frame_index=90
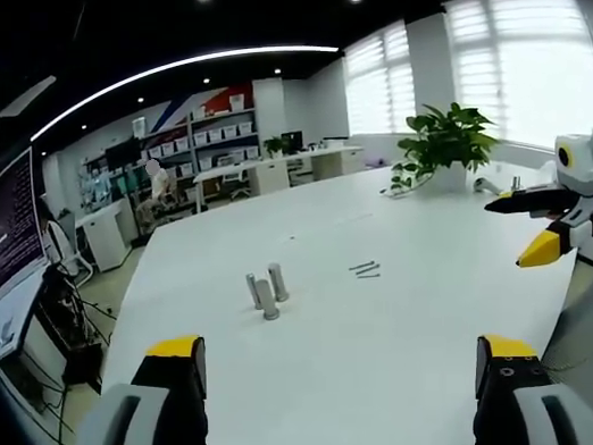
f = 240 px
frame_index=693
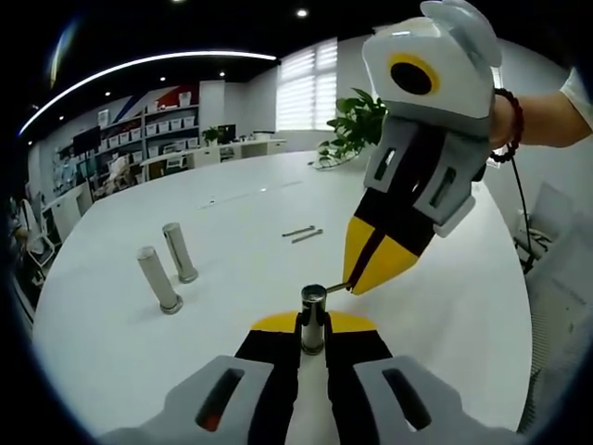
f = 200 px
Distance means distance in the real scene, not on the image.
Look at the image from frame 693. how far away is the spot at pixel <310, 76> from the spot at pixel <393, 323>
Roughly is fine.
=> 3.9 m
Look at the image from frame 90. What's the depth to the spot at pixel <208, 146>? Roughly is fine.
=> 4.8 m
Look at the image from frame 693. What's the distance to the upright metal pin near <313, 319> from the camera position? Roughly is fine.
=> 0.1 m
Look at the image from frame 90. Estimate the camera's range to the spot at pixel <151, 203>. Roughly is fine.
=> 3.7 m
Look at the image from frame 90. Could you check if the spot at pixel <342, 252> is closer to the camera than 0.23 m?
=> No
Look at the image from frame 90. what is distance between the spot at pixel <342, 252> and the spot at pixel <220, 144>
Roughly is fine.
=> 5.0 m
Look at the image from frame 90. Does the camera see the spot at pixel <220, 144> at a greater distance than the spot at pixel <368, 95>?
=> Yes
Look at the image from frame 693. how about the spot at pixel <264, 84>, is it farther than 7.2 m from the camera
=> No
